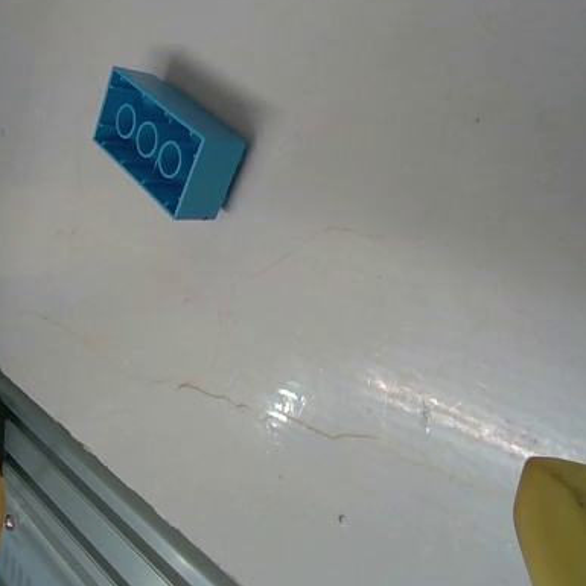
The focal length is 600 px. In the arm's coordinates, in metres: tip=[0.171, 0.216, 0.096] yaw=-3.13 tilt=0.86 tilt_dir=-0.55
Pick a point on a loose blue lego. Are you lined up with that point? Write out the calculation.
Loose blue lego: pixel (168, 143)
Going straight down, the gripper lands at: (490, 389)
Gap right in the image ≈ -0.108 m
Gap up in the image ≈ 0.071 m
Image right, in the arm's axes = (cos(yaw), sin(yaw)) = (cos(-3.13), sin(-3.13)) = (-1.000, -0.012)
Image up, in the arm's axes = (-sin(yaw), cos(yaw)) = (0.012, -1.000)
Move = gap right × image right + gap up × image up = -0.108 × (-1.000, -0.012) + 0.071 × (0.012, -1.000) = (0.109, -0.070) m
Target = tip + move = (0.171, 0.216) + (0.109, -0.070) = (0.280, 0.146) m
Distance to move = √(0.109² + (-0.070)²) = 0.130 m
Lined up (within 0.02 m)? 0.130 ≥ 0.02, so no
